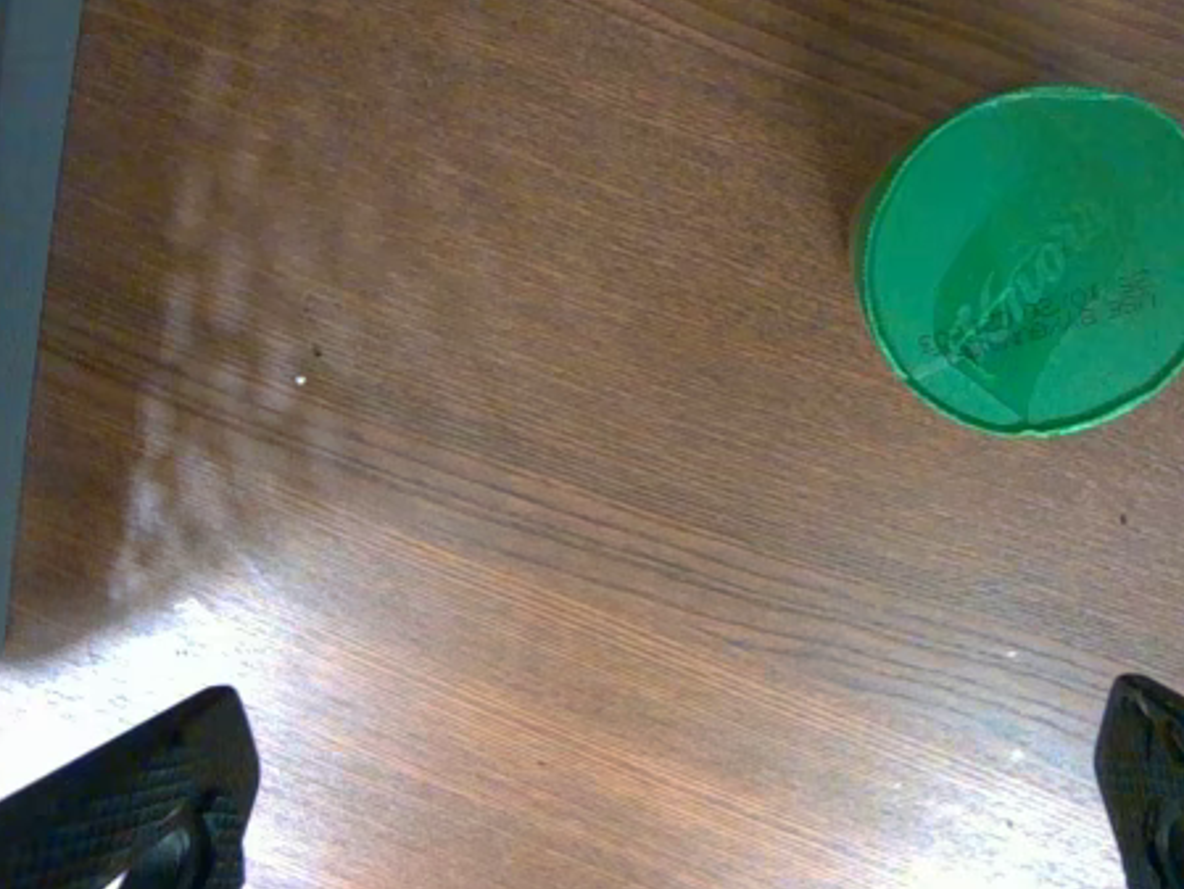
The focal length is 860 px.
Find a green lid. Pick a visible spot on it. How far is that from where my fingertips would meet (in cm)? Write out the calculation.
Where the fingertips would meet: pixel (673, 729), depth ≈ 9.5 cm
Green lid: pixel (1040, 254), depth ≈ 15.8 cm
Forward = object depth - fingertip depth = 15.8 - 9.5 = 6.3 cm
Right of the fingertips ≈ 6.7 cm
Down from the fingertips ≈ -6.6 cm
Total distance = sqrt(forward^2 + right^2 + down^2) = sqrt(6.3^2 + 6.7^2 + (-6.6)^2) = 11.3 cm
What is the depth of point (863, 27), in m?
0.229
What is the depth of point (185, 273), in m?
0.281
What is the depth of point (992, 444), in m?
0.252
